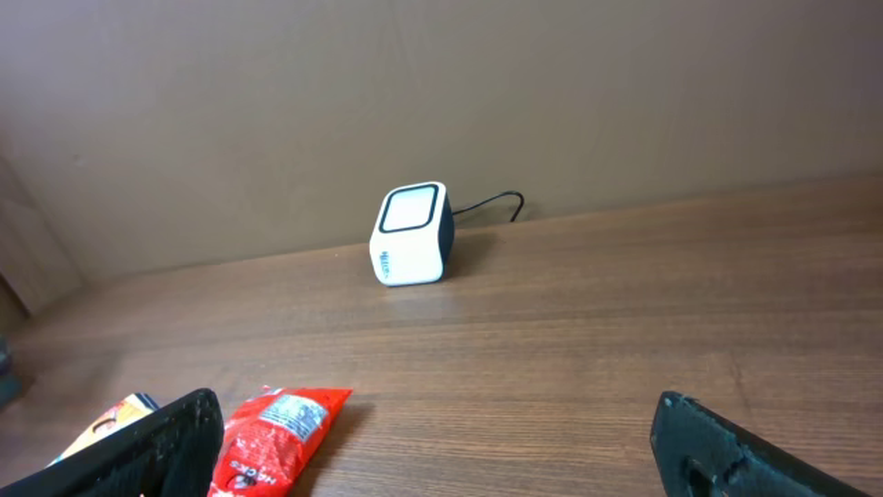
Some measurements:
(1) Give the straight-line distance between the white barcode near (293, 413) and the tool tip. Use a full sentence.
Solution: The white barcode near (293, 413) sits 28.1 cm from the gripper's fingertips.
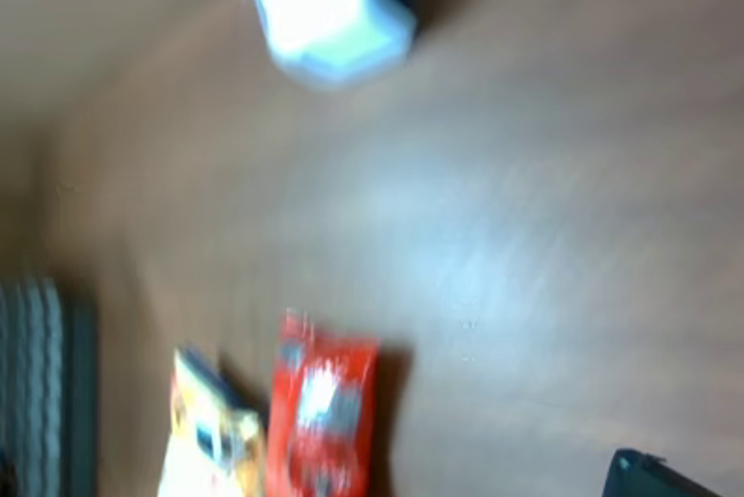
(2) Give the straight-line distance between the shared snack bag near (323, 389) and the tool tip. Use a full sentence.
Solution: The shared snack bag near (323, 389) sits 30.2 cm from the gripper's fingertips.
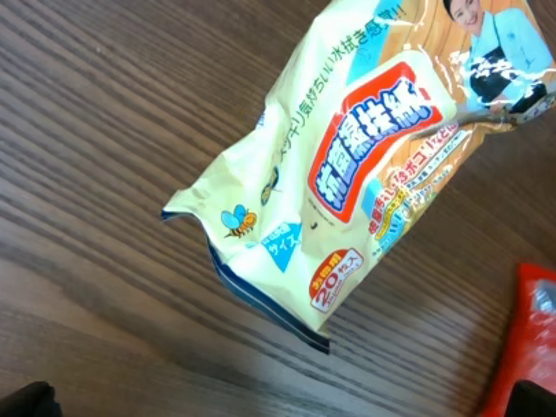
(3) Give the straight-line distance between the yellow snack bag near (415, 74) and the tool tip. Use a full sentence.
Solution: The yellow snack bag sits 17.2 cm from the gripper's fingertips.
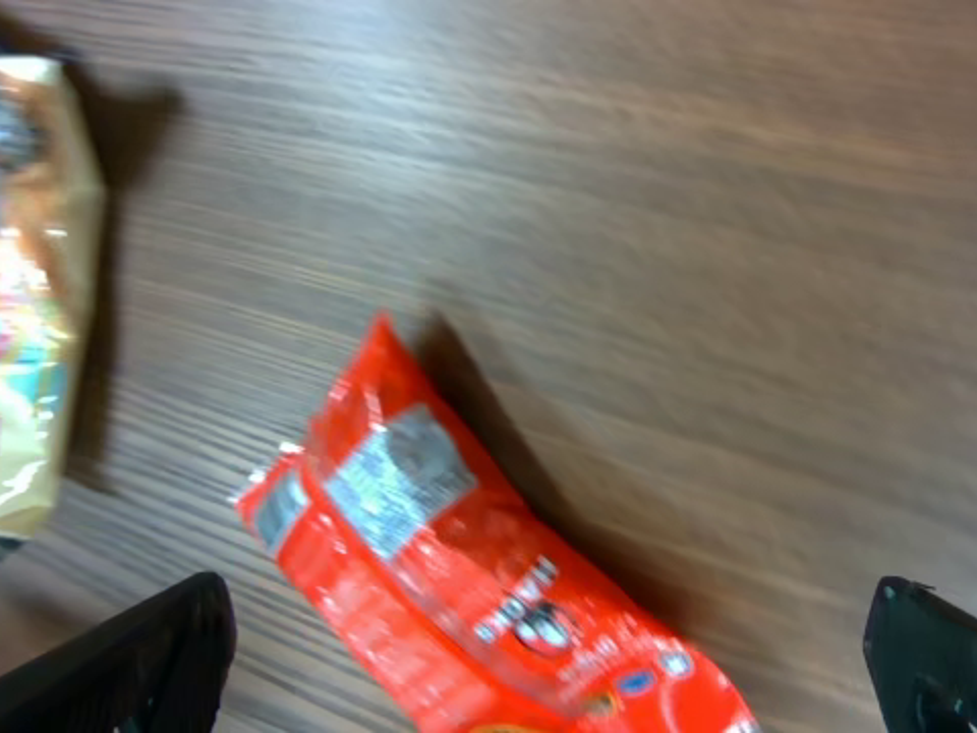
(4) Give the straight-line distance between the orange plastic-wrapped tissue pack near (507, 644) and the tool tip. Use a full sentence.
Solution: The orange plastic-wrapped tissue pack near (507, 644) sits 11.3 cm from the gripper's fingertips.
